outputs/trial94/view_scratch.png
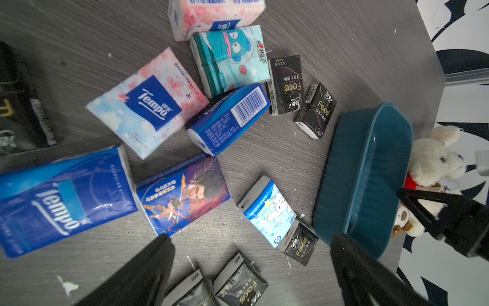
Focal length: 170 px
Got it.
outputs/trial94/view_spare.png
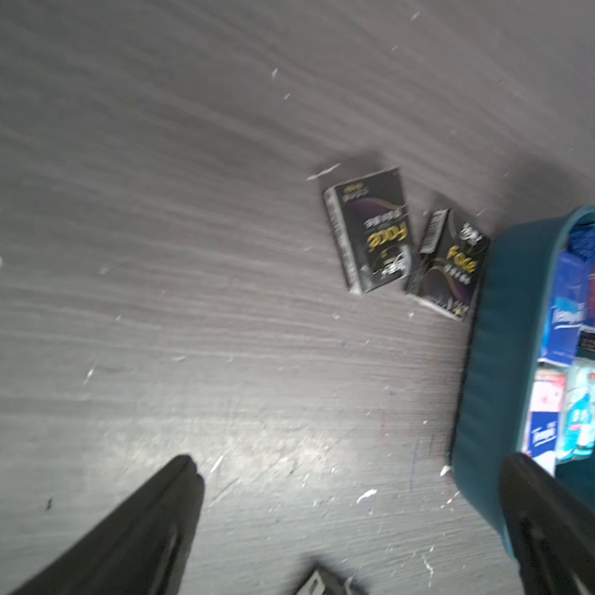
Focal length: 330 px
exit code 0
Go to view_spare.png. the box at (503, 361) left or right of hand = right
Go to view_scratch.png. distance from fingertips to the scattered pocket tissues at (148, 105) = 12.0 cm
